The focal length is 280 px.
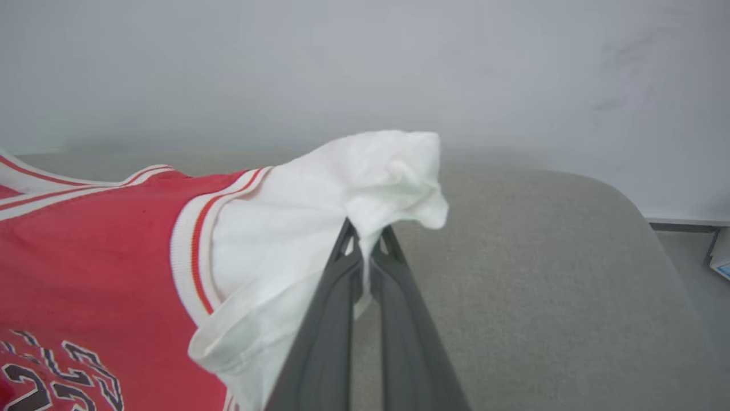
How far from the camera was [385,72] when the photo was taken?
0.423m

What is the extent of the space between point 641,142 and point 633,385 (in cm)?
45.9

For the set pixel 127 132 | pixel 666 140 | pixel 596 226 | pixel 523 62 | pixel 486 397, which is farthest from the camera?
pixel 127 132

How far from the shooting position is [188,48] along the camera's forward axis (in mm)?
411

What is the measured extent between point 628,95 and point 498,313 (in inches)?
16.76

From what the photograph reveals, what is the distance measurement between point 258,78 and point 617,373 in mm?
575

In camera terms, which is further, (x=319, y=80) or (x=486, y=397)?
(x=319, y=80)

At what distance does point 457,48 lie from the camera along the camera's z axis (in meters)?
0.389

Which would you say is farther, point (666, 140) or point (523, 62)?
point (666, 140)

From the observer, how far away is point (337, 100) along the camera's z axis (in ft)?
1.533

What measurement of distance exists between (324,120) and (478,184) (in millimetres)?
285

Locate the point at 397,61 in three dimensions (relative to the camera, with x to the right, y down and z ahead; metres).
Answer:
(0.051, -0.208, 0.410)

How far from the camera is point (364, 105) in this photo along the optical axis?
47.1cm

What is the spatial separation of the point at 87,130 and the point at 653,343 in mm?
959

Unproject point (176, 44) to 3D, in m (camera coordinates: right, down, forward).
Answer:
(-0.281, -0.238, 0.409)

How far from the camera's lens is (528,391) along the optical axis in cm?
23.5

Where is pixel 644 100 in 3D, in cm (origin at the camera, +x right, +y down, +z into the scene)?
(45.1, -16.4, 42.3)

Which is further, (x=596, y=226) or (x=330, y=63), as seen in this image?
(x=330, y=63)

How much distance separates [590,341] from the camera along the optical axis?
0.846 ft

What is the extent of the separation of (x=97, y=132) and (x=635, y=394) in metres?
0.923

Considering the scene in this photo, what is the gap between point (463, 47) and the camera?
38.7 cm

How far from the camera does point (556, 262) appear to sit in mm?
307

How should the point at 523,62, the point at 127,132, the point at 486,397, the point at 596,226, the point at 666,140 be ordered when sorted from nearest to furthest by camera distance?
the point at 486,397 < the point at 596,226 < the point at 523,62 < the point at 666,140 < the point at 127,132
